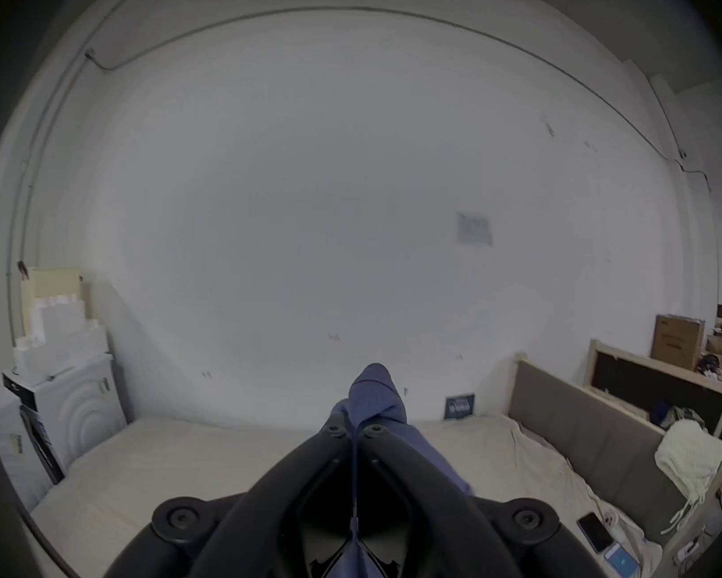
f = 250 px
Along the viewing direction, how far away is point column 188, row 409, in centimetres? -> 103.6 cm
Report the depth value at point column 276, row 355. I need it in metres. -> 1.076 m
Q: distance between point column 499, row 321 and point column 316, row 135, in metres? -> 1.288 m
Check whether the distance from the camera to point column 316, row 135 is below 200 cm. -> Yes
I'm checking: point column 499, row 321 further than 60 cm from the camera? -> Yes
